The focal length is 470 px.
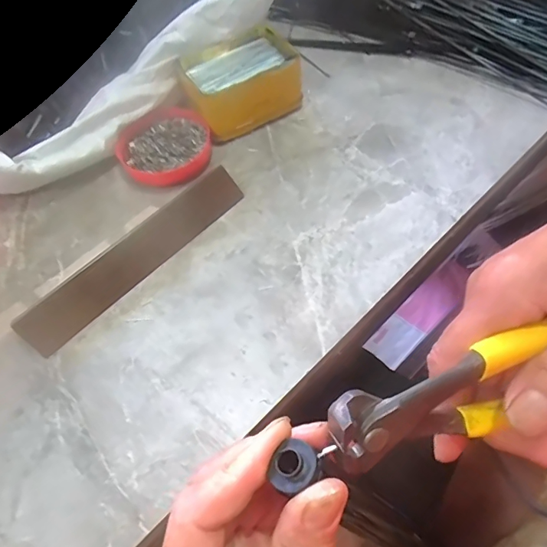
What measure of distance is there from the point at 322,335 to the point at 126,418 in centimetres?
15.5

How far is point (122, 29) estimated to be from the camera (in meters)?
0.479

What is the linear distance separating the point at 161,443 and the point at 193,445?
0.90 inches

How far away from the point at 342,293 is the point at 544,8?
394 millimetres

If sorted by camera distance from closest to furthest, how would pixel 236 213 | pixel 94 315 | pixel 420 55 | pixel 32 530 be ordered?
pixel 32 530 → pixel 94 315 → pixel 236 213 → pixel 420 55

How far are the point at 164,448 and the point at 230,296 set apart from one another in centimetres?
12.5

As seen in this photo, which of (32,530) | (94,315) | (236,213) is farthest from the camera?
(236,213)

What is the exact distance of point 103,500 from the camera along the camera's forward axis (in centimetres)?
30.9

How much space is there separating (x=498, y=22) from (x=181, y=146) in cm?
35.9

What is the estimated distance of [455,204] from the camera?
0.412 m

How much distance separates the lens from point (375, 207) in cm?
42.0

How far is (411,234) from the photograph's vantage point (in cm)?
40.1

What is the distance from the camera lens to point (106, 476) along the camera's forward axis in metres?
0.316

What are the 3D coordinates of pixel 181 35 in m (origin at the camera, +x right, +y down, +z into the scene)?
(-0.091, -0.233, 0.458)

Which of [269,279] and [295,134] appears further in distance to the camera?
[295,134]

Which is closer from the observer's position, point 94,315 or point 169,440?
point 169,440

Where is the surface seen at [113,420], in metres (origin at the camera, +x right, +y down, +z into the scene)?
(-0.115, 0.105, 0.336)

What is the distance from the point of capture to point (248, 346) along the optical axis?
35.8cm

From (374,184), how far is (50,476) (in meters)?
0.351

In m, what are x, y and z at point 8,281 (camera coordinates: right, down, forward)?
(-0.233, 0.007, 0.410)

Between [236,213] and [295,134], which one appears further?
[295,134]

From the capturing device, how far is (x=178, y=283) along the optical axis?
39.4 cm

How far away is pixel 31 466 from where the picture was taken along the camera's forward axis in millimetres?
324
